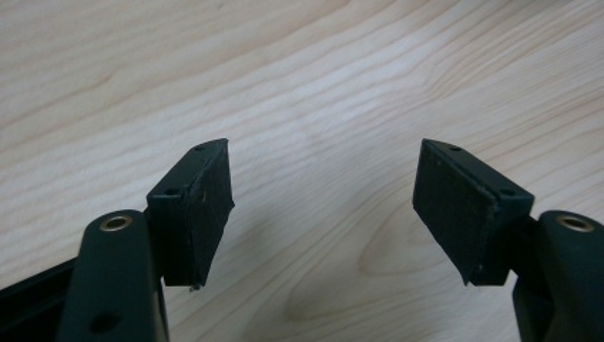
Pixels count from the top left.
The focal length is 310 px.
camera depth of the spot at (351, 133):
13.4 centimetres.
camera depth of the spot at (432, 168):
9.4 centimetres.
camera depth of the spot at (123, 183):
12.7 centimetres.
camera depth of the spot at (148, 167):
13.0 centimetres.
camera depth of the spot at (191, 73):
14.8 centimetres.
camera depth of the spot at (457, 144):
13.2 centimetres.
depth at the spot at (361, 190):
12.4 centimetres.
